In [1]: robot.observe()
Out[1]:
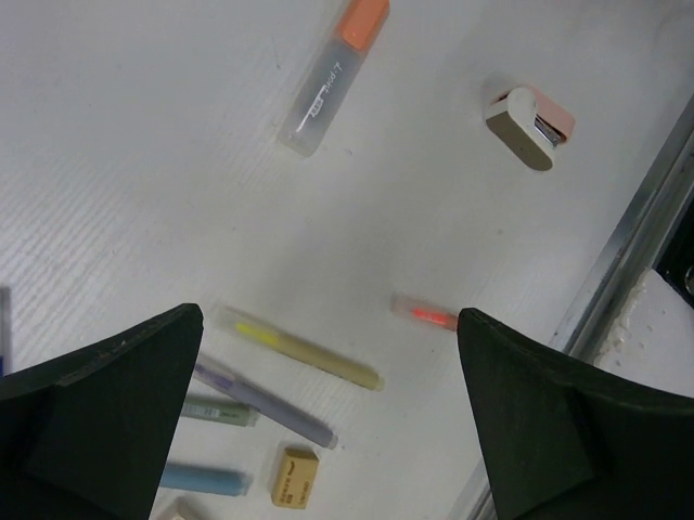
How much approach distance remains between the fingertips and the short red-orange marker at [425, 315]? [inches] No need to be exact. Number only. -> 3
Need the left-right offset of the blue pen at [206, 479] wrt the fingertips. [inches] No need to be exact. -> left 3
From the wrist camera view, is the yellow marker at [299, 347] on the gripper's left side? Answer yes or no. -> yes
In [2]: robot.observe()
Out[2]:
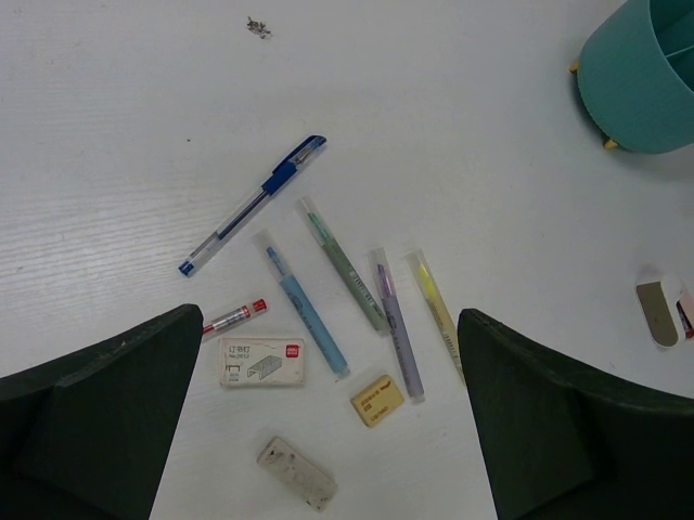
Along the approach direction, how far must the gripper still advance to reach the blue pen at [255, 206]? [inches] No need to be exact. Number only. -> 6
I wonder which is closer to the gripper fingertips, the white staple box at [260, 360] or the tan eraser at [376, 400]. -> white staple box
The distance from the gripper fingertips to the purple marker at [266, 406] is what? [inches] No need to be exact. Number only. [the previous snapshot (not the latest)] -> 5
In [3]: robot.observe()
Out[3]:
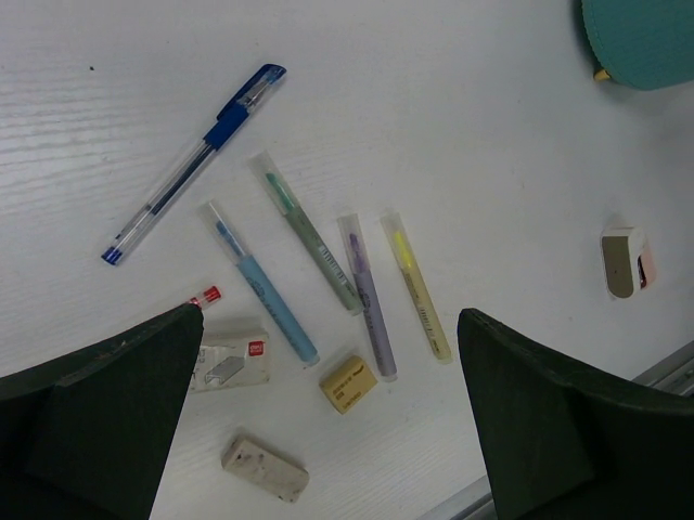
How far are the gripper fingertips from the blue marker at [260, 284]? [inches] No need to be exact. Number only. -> 4
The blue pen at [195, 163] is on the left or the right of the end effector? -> left
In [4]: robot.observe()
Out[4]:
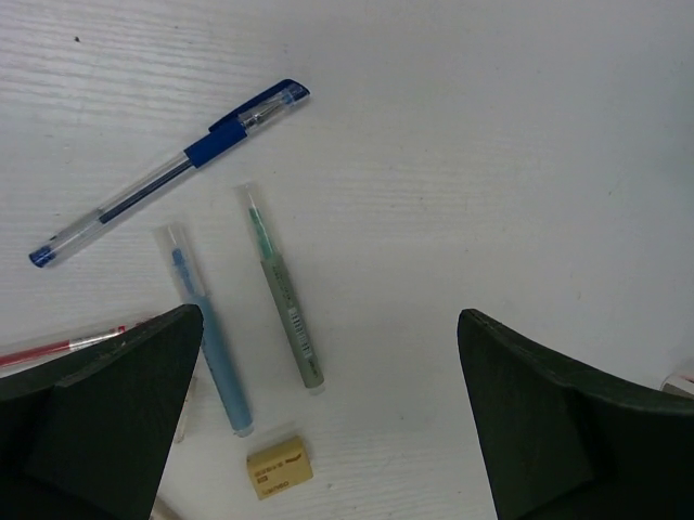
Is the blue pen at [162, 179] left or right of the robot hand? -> left
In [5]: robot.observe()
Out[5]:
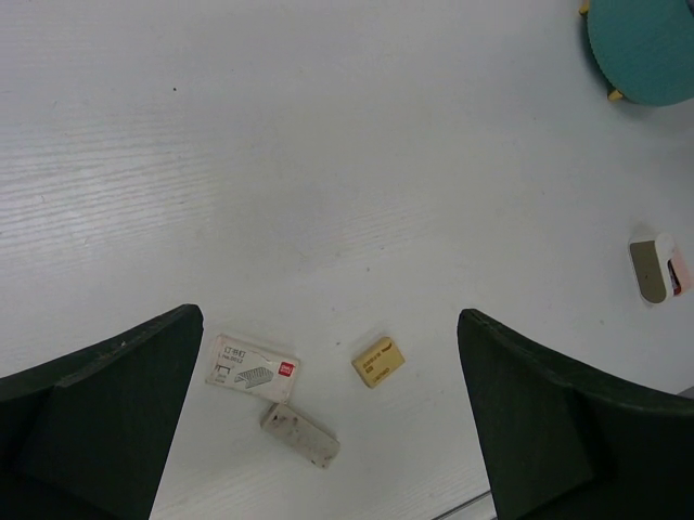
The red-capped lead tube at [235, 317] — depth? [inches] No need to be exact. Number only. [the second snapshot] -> 11
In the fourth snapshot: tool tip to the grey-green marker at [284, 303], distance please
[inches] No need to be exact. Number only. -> 3
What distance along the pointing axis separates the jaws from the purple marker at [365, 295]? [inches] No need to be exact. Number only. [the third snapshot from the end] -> 3
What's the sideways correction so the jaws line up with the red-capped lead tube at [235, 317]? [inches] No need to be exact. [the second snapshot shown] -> left 3
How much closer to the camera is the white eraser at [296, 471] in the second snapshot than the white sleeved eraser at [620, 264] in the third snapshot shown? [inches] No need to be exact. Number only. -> 4
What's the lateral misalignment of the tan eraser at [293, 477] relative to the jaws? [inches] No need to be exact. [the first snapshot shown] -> left 1
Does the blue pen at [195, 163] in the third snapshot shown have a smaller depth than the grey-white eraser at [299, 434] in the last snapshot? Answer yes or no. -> yes
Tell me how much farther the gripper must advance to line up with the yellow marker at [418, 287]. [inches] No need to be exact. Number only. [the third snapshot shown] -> 4
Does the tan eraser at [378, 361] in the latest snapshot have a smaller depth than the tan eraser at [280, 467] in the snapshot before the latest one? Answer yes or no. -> no
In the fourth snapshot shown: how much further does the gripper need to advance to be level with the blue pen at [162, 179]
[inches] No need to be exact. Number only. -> 3
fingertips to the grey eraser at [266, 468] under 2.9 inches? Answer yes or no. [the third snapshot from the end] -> no
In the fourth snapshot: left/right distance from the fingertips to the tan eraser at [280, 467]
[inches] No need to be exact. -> left 1
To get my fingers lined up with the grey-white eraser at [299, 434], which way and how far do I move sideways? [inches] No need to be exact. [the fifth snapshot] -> left 1
